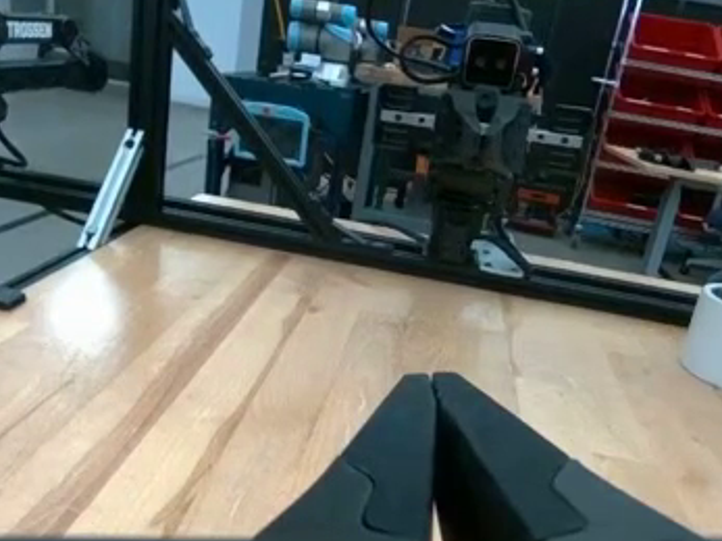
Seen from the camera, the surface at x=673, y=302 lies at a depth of 733mm.
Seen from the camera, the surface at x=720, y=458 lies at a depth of 470mm.
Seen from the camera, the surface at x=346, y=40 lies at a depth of 2696mm.
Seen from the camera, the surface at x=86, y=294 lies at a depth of 567mm.
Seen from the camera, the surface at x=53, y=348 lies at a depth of 471mm.
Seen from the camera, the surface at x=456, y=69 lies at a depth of 594mm.
